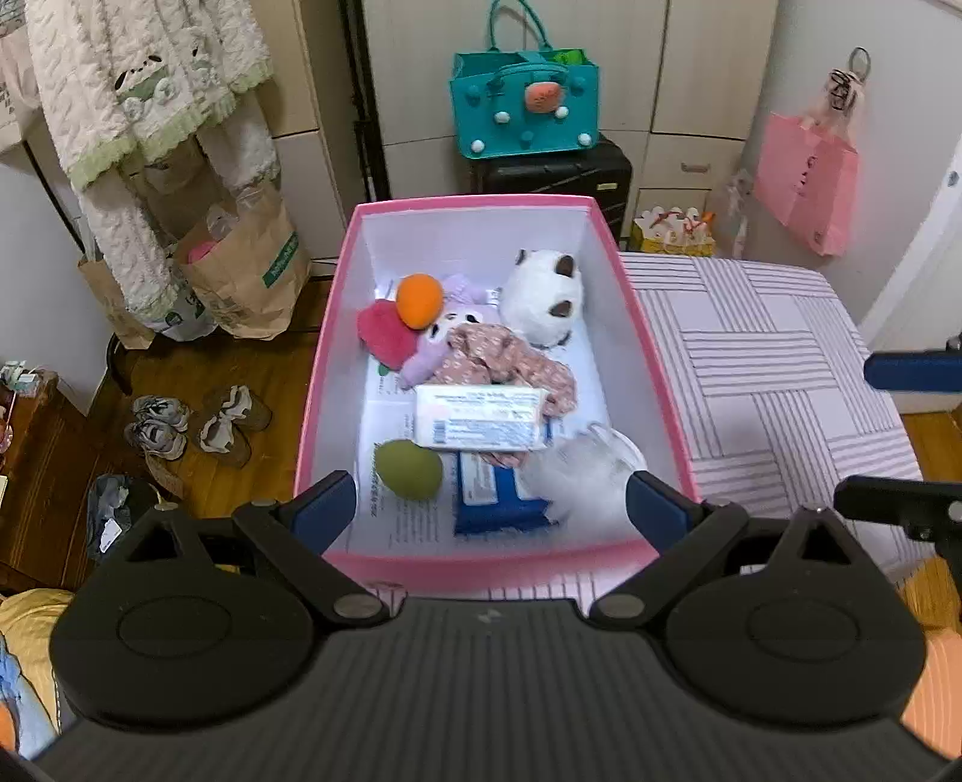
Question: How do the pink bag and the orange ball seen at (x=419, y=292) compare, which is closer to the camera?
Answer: The orange ball.

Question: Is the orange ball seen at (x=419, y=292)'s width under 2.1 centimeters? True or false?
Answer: False.

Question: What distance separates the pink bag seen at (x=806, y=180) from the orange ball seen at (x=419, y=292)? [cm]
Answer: 97.9 centimeters.

